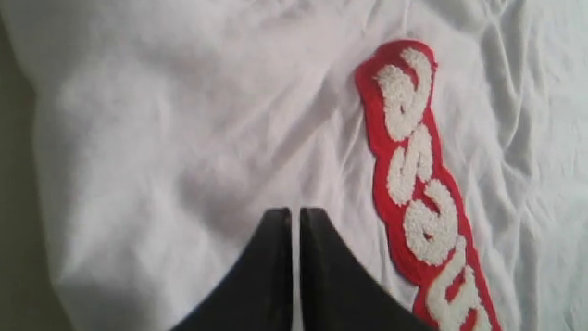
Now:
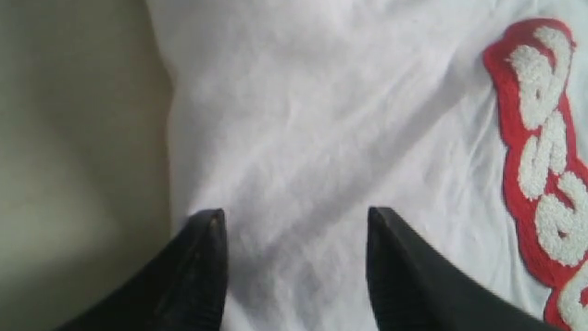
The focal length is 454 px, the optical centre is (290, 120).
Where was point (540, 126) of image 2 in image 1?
[406, 138]
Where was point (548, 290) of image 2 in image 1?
[416, 289]
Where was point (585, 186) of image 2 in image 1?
[449, 192]
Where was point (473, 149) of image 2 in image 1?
[344, 160]
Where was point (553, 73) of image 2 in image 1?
[415, 91]
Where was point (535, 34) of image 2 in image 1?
[401, 55]
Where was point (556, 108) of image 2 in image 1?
[422, 122]
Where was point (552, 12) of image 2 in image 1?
[418, 34]
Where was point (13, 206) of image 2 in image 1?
out of view
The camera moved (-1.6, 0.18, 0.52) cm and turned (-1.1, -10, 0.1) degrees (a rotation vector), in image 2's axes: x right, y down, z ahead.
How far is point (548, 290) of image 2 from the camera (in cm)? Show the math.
Match in image 1: (416, 289)
Lens distortion: small
Corrected for the turn = (416, 289) rotated by (1.1, 10, -0.1) degrees = (506, 290)
Parallax in x = 506 - 548 = -42 px
Pixels from centre = 506 - 290 = 216 px
Depth = (focal length · move right - pixels from centre · move ahead) / parallax = (454 · (-1.6) - 216 · 0.52) / (-42) = (-726.4 - 112.32) / (-42) = -838.72 / (-42) = 20.0 cm
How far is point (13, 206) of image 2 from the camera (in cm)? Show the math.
Match in image 1: out of view, so can't triangulate
Estimated depth ≈ 10.5 cm
